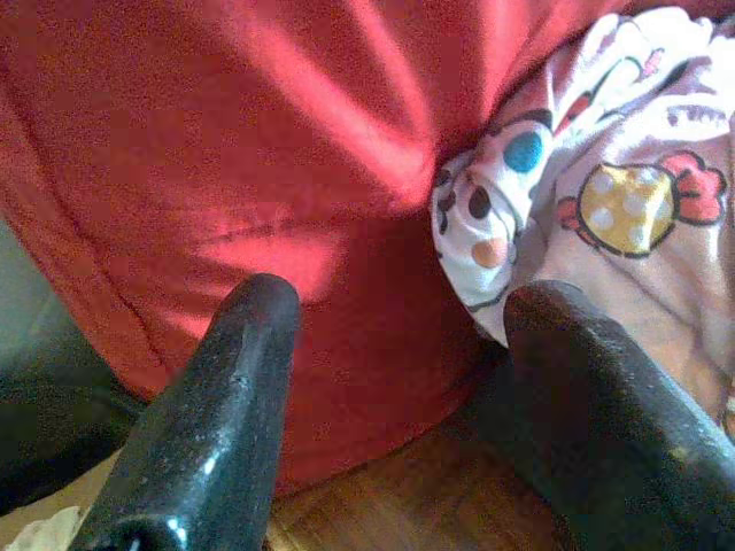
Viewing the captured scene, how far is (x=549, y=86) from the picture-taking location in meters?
0.33

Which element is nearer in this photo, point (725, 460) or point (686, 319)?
point (725, 460)

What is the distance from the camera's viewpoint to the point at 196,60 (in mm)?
155

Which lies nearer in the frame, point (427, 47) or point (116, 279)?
point (427, 47)

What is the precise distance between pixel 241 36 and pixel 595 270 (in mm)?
269

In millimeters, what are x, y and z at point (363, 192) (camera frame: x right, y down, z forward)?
(-1, -48, 272)

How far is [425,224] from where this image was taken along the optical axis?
35.6 cm

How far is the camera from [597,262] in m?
0.32

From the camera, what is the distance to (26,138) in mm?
178

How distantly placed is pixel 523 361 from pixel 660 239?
0.26m

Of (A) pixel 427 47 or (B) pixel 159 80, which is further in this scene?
(A) pixel 427 47

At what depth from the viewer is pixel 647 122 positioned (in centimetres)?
33.3

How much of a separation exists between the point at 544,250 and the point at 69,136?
290 mm

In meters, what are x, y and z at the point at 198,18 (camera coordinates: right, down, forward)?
(-0.052, -0.079, 0.143)

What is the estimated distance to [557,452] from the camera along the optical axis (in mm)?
80

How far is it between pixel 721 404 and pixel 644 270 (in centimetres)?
9.6

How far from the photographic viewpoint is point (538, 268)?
1.096ft
